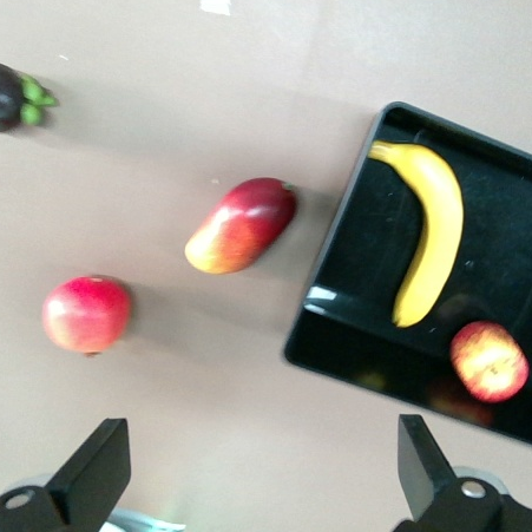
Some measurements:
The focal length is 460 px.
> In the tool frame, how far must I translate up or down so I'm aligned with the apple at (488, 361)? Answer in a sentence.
It's 6.8 cm down in the gripper's frame.
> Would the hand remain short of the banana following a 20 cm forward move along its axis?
yes
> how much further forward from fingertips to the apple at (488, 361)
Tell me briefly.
27.7 cm more.
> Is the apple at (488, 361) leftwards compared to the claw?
no
